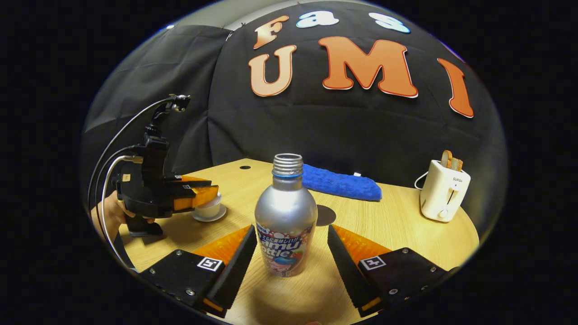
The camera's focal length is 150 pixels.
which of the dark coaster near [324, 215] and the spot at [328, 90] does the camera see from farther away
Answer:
I'd go with the spot at [328, 90].
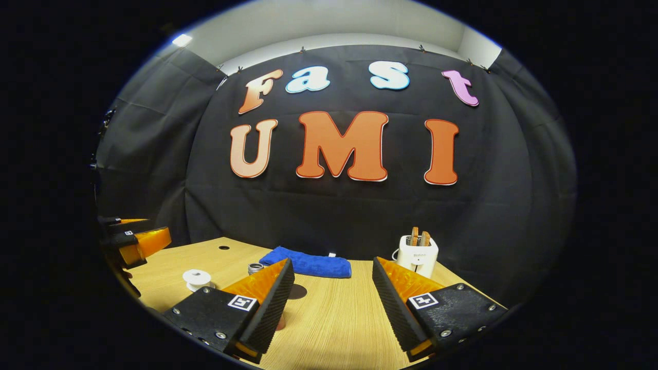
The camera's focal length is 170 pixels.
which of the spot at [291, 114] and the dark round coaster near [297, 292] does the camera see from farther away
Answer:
I'd go with the spot at [291, 114].
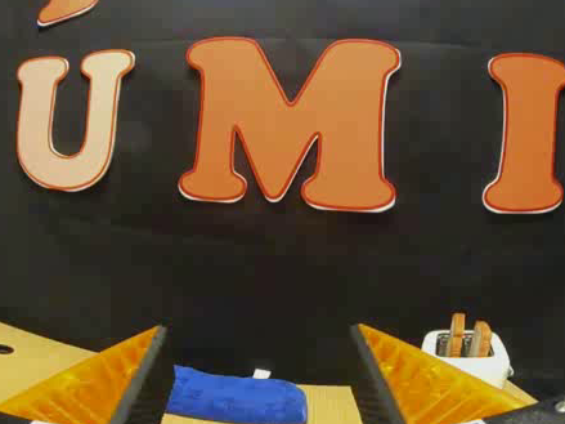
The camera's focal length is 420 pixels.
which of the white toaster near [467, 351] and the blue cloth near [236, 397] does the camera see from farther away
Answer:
I'd go with the blue cloth.
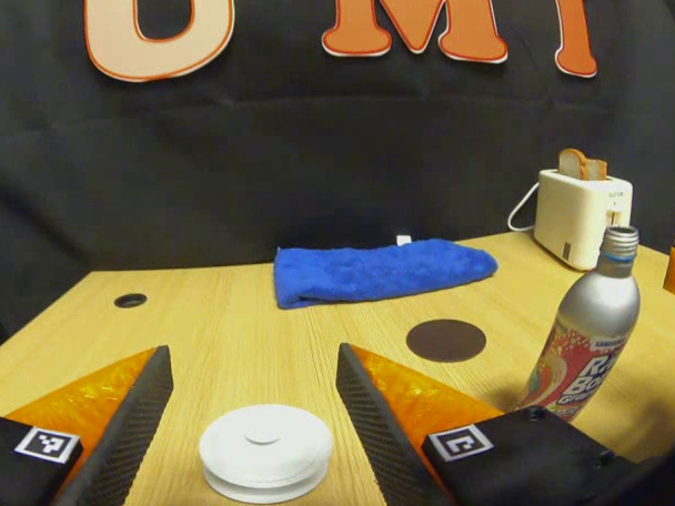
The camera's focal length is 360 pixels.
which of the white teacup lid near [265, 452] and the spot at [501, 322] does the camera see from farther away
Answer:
I'd go with the spot at [501, 322].
